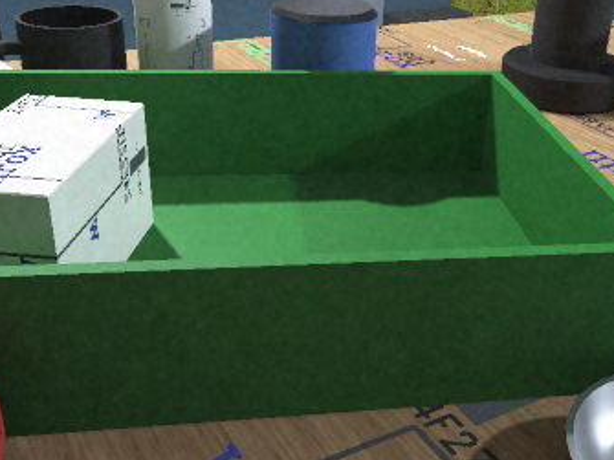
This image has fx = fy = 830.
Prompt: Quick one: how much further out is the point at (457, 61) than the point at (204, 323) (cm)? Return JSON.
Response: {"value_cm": 52.5}

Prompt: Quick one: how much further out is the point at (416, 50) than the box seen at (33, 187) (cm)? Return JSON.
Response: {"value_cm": 51.8}

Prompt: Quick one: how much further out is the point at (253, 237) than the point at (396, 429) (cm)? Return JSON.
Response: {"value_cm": 14.7}

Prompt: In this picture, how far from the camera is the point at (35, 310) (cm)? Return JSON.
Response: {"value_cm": 32.3}

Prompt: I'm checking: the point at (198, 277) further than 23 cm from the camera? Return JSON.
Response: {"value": true}

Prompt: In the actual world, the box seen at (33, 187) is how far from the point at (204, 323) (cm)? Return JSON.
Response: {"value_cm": 10.4}

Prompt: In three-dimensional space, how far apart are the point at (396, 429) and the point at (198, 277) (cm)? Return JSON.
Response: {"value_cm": 10.7}

